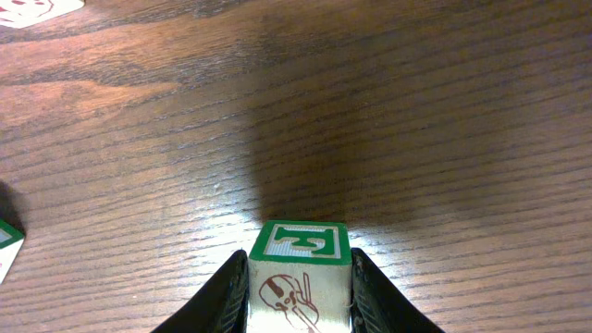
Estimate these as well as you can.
Query: Estimate how far from the lens the spot at (117, 169) is.
Result: Approximately 116 millimetres.
Query: Compute the depth of the spot at (192, 118) in camera coordinates.
Result: Approximately 109 millimetres.
Query: please estimate depth for the spot at (55, 157)
Result: Approximately 118 millimetres.
Query: Guess how far the spot at (312, 289) is from the lens.
Result: Approximately 82 millimetres.
Query: camera to the spot at (37, 145) distance pls
Result: Approximately 118 millimetres.
Query: does the camera sit more than 200 millimetres from the spot at (474, 187)
Result: Nope.
Query: Not the pixel distance, the real one: how far is the spot at (117, 169) from the spot at (474, 187)?
Result: Approximately 132 millimetres.
